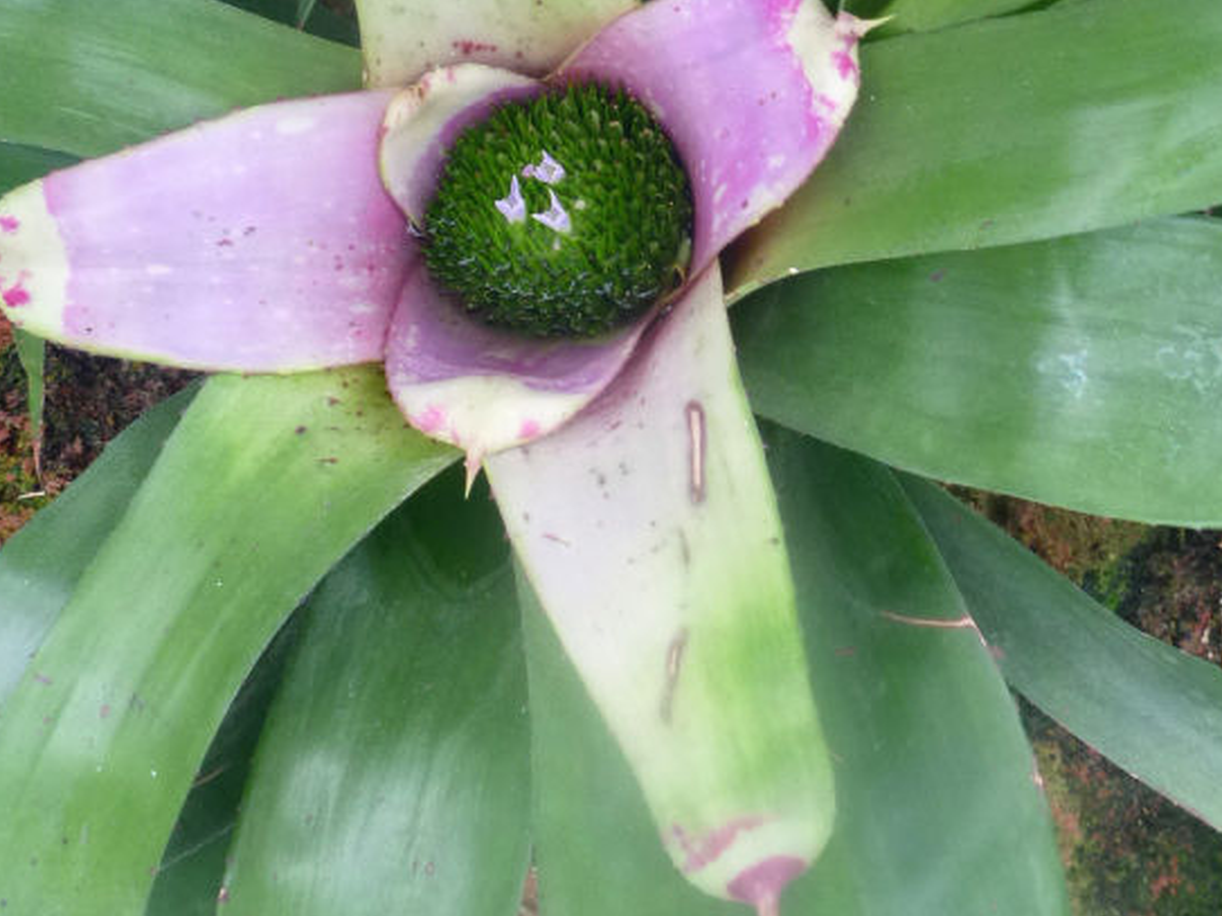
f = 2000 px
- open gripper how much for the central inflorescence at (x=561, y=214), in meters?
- approximately 0.056 m
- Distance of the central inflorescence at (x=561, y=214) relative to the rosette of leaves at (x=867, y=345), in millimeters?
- approximately 67 mm
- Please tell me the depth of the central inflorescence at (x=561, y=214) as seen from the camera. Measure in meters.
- approximately 0.401 m
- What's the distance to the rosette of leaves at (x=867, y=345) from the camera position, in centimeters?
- approximately 40.0 cm
